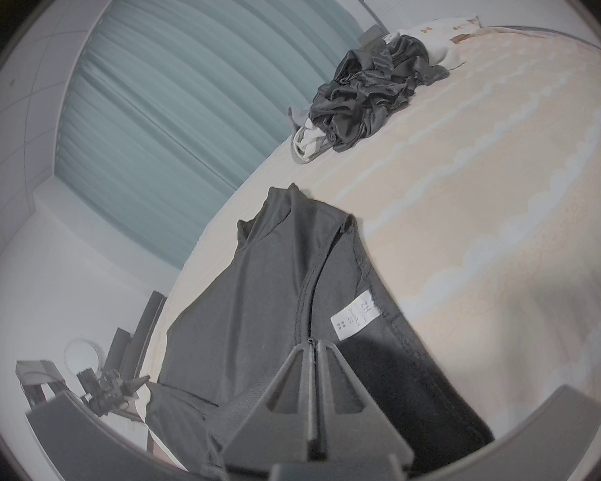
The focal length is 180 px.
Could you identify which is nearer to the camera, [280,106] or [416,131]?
[416,131]

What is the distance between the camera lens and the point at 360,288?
11.8cm

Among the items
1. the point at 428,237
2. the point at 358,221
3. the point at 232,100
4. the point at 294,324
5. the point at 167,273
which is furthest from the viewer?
the point at 167,273

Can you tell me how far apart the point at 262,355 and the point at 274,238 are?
16.2 cm

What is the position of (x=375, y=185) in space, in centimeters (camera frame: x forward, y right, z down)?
(17.7, 7.8, -5.8)

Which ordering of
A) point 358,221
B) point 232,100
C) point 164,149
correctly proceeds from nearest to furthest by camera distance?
1. point 358,221
2. point 232,100
3. point 164,149

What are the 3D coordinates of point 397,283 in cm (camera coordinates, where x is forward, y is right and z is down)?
(10.3, 6.2, 2.7)

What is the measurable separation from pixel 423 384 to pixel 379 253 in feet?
0.29

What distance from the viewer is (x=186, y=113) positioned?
1194 mm

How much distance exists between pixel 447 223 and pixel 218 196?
1.89 metres

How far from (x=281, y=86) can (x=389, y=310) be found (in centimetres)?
163.3

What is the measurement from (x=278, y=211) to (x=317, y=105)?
185mm

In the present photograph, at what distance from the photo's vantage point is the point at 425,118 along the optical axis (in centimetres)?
18.1

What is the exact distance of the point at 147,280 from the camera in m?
1.93

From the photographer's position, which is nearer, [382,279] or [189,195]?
[382,279]

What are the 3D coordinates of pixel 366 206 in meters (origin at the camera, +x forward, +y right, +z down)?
(0.168, 0.064, -0.033)

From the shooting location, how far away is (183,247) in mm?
2070

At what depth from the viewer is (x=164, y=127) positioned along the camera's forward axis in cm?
122.8

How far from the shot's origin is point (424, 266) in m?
0.10

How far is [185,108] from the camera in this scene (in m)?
1.16

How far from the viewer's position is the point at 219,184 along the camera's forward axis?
5.323ft

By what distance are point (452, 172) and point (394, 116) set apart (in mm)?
197

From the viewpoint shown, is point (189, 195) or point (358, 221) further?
point (189, 195)
